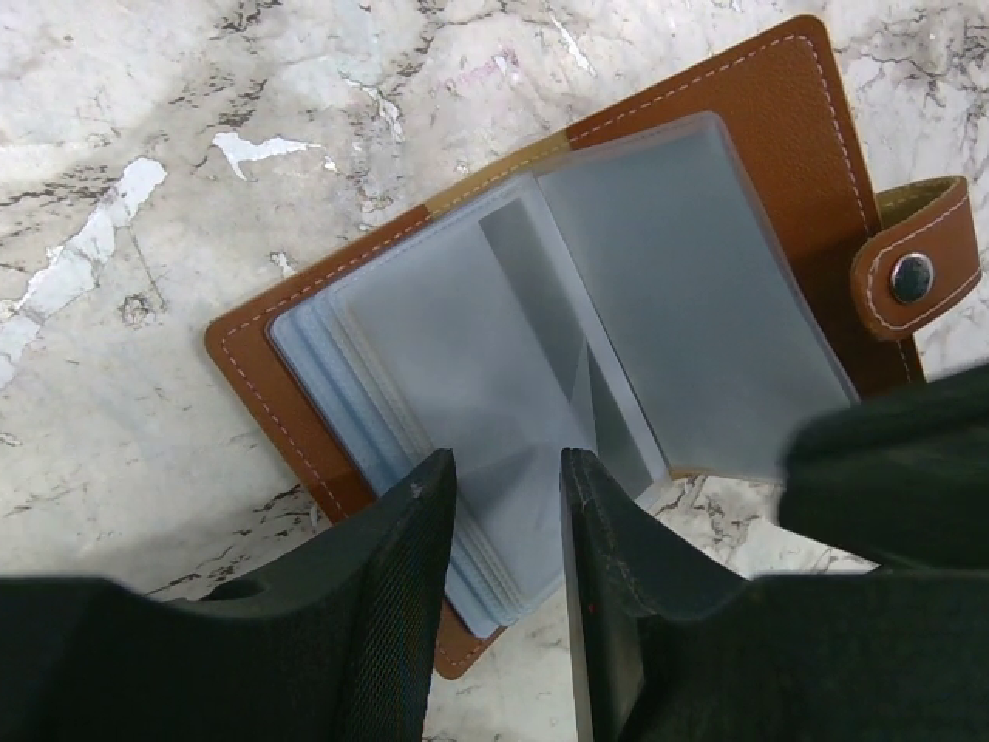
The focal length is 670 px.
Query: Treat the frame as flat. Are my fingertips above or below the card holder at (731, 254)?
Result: Below
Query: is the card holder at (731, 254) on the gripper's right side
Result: Yep
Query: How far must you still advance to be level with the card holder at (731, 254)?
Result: 0.015 meters
